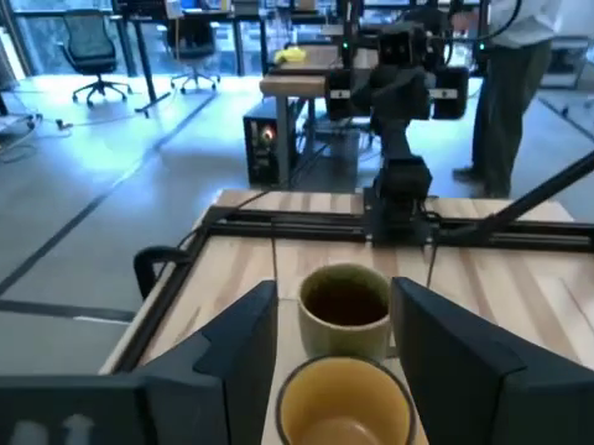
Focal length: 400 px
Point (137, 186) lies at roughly 3.1m from the camera.
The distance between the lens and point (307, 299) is 0.4m.
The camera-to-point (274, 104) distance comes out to 3.2m.
